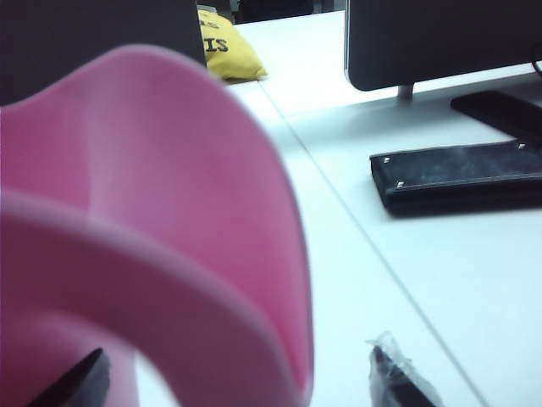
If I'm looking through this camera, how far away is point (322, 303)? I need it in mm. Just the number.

290

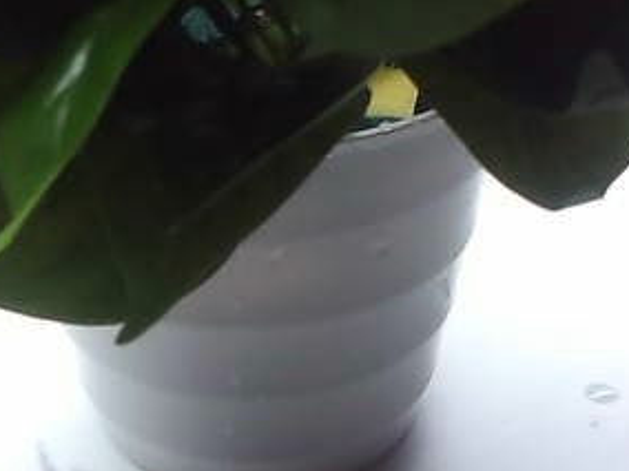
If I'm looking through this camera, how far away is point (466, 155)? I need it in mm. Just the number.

258

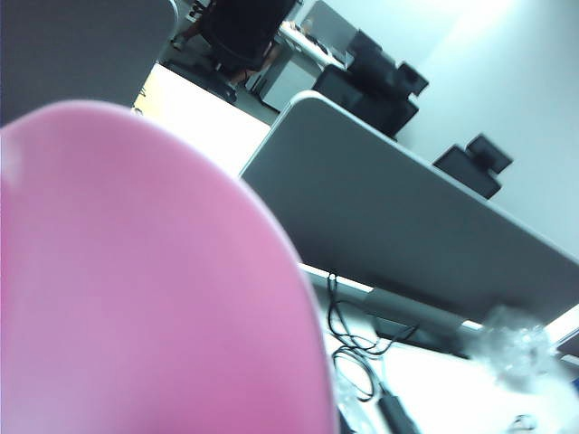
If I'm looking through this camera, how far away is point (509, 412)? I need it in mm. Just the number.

1032

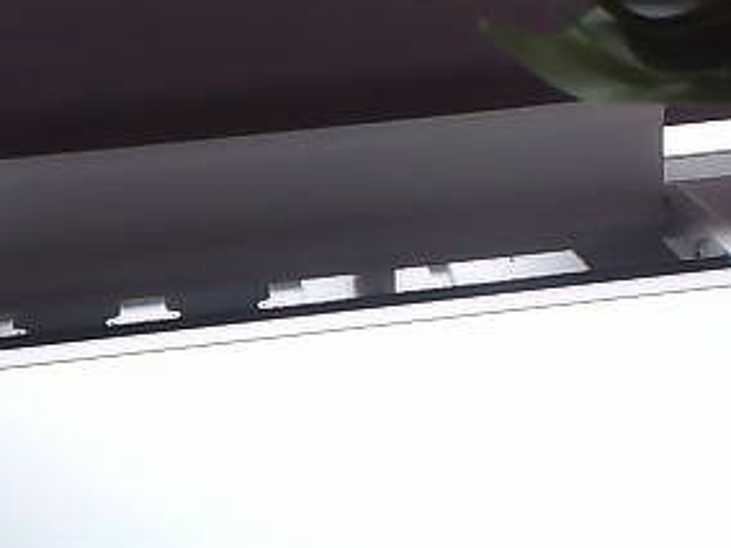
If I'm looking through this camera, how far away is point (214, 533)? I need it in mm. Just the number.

382

